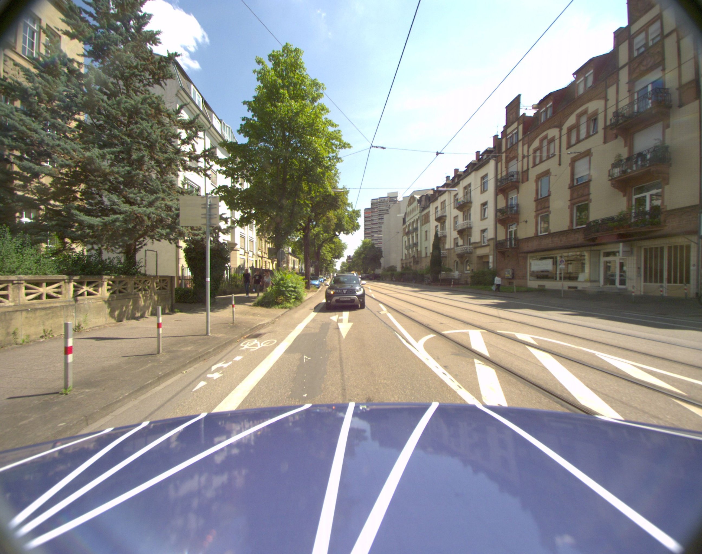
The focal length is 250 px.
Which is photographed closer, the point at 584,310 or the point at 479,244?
the point at 584,310

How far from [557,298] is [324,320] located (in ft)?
51.9

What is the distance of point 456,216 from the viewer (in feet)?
129

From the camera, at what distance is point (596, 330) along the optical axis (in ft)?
23.8

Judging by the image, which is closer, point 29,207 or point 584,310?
point 29,207

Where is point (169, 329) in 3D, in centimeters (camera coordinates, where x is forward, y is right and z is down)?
(736, -546, 147)

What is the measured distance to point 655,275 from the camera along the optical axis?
15267 millimetres

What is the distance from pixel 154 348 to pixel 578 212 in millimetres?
28206

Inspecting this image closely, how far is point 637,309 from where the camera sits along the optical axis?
11.6 meters

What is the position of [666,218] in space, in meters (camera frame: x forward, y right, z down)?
(14.54, 18.52, -3.63)

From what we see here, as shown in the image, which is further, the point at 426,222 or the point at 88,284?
the point at 426,222

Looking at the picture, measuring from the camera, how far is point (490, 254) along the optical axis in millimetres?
30431

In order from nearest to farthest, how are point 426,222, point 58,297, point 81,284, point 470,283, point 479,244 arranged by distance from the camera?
point 58,297, point 81,284, point 470,283, point 479,244, point 426,222

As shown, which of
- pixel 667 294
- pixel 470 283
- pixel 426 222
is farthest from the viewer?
pixel 426 222

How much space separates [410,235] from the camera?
202 ft

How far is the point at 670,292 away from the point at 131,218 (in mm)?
26165

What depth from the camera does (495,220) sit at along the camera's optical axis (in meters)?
29.6

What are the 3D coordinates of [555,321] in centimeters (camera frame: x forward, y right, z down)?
(851, 703, 145)

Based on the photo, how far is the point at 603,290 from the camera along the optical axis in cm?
1741

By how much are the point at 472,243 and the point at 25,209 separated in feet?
123

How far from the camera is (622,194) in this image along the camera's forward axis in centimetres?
1670

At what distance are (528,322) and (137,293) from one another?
12.9 metres

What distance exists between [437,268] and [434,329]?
28891 millimetres
